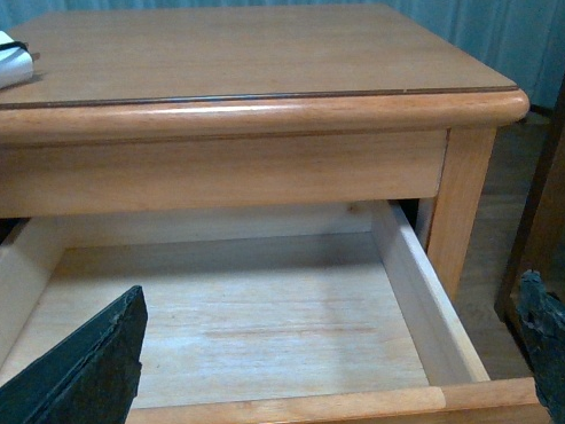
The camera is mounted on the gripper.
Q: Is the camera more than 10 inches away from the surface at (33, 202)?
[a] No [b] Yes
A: [b] Yes
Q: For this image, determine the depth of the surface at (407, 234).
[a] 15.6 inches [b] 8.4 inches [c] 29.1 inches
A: [a] 15.6 inches
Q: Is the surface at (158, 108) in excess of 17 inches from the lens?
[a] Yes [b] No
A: [b] No
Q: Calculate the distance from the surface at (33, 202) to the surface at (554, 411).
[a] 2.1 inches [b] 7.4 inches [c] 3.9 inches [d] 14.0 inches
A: [d] 14.0 inches
